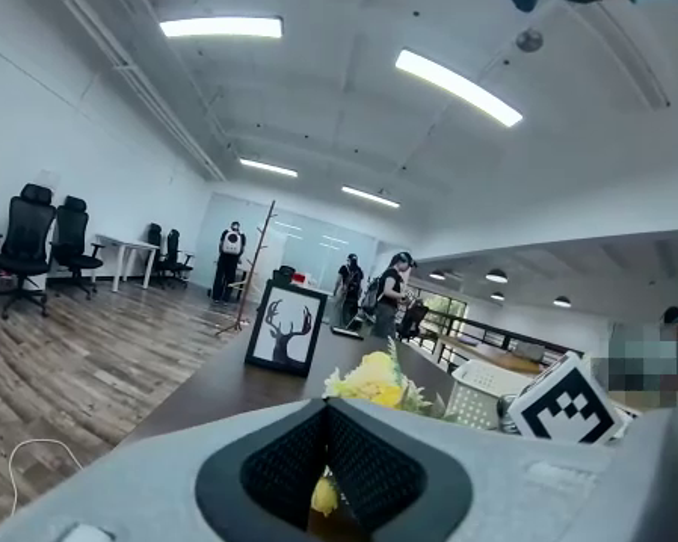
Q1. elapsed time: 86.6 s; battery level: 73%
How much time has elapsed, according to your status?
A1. 86.6 seconds.

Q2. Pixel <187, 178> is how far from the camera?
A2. 4.24 m.

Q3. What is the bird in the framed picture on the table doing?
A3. The framed picture shows a deer's head with antlers, not a bird.

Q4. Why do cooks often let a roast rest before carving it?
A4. Resting helps the meat hold on to its juices when it is cut.

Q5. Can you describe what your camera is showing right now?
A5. I see a bright office-like room with people wearing backpacks, some office chairs, and a dark table holding various items in front of my gripper.

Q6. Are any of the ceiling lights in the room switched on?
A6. Yes, they are on.

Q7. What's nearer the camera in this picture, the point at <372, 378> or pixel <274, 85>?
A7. The point at <372, 378>.

